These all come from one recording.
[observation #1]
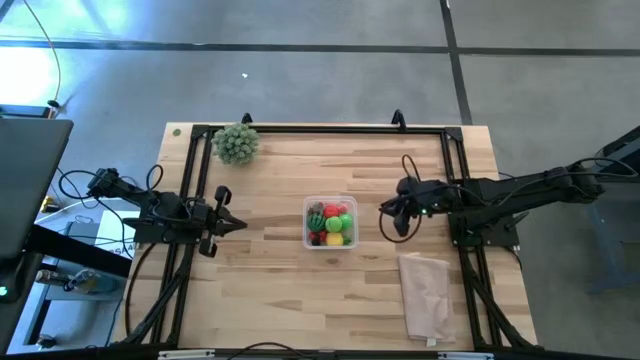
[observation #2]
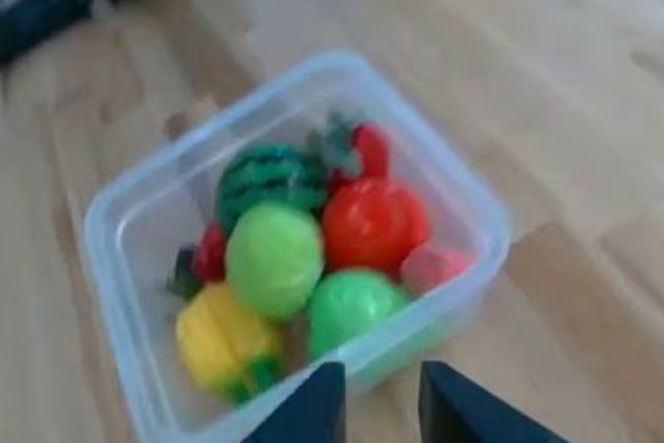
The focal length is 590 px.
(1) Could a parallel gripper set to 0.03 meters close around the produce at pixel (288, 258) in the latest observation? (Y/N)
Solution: N
